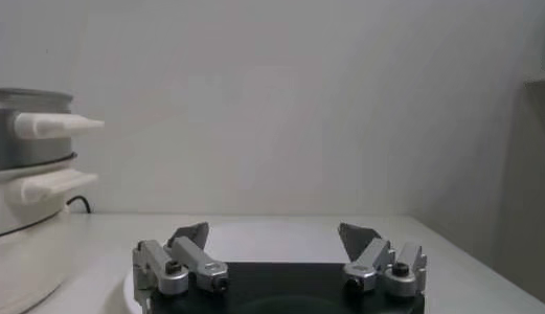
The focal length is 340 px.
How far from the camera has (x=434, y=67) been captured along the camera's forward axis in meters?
0.66

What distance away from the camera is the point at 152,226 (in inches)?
24.19

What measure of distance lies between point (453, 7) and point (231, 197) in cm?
55.8

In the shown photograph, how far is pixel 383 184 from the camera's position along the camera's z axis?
0.70 meters

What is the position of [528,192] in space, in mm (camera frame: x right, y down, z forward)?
(517, 70, 708)

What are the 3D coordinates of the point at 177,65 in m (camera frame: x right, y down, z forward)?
(-0.184, -0.177, 0.651)

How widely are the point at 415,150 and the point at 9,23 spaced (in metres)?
0.83

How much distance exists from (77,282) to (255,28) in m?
0.50

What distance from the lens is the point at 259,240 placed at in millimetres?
554

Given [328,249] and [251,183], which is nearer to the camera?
[328,249]

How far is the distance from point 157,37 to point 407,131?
51.9 centimetres

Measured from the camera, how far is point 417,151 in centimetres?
68.8

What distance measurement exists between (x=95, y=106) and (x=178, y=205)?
25.6cm

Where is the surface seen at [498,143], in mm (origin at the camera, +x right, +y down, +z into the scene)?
(447, -26, 691)

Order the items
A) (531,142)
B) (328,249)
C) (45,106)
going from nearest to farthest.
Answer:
(45,106)
(328,249)
(531,142)

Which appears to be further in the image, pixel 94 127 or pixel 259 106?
pixel 259 106

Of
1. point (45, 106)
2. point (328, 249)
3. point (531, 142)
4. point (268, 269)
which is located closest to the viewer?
point (268, 269)

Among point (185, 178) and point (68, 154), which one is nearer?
point (68, 154)

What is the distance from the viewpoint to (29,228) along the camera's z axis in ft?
1.09

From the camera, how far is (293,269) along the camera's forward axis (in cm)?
16.1

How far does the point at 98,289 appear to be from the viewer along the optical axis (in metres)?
0.39

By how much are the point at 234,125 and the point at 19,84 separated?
434 millimetres

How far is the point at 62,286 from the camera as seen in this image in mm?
396
